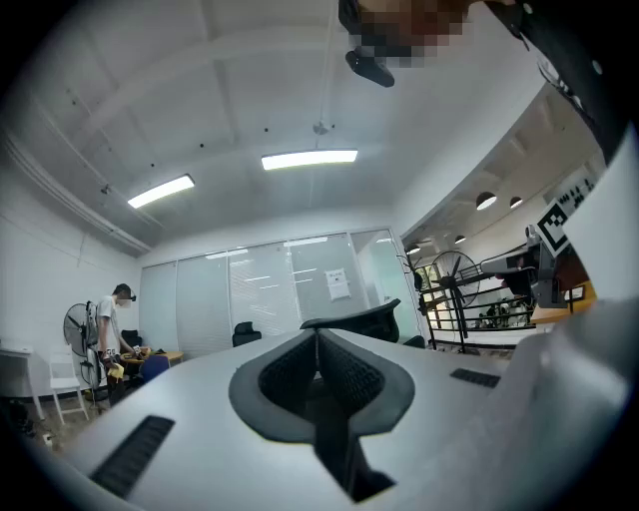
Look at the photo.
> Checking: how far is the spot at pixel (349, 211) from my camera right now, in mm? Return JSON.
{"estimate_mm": 2755}
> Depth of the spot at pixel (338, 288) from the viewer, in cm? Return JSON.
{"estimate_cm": 227.4}
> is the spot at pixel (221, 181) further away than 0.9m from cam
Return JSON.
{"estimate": true}
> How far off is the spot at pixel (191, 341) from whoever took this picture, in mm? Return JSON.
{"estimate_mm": 1654}
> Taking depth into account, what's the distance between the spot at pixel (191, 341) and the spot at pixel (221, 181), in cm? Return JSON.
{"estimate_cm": 256.7}
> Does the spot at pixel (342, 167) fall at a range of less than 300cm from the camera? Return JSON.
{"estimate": true}
